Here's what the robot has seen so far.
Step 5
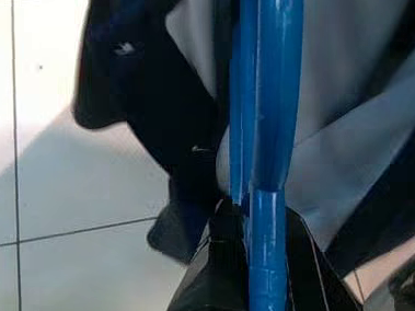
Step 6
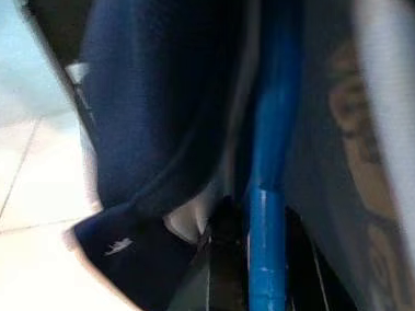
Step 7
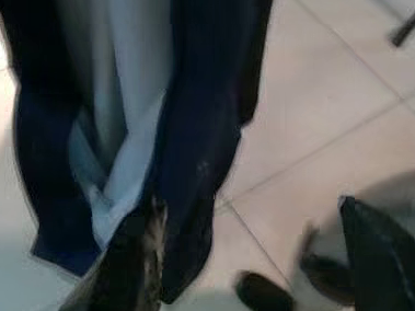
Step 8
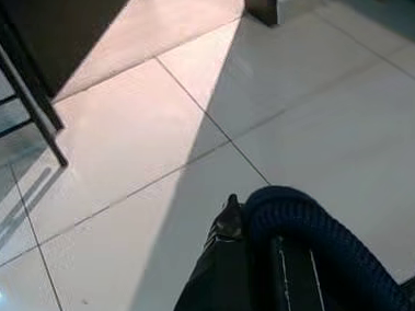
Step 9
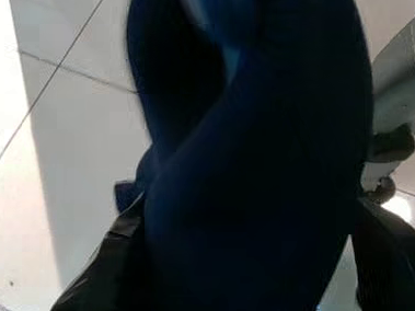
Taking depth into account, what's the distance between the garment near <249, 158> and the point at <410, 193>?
89.7 centimeters.
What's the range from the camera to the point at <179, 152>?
8.0 centimeters.
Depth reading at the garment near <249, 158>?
7.1 centimeters.
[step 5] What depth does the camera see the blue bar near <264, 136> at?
6.5 centimeters.
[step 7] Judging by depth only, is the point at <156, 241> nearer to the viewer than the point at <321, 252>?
Yes.
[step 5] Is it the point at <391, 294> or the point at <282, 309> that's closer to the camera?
The point at <282, 309>.
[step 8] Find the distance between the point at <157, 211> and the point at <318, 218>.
97.9 centimeters.
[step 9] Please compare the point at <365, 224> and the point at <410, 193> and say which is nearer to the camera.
The point at <365, 224>.
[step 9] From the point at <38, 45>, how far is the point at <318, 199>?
116.2 centimeters.
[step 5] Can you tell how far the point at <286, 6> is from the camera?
6.2 centimeters.
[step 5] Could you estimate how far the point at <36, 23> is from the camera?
87.9 centimeters.
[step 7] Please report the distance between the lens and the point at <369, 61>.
113.0 centimeters.
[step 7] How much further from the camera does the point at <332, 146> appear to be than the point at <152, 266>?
88.3 centimeters.
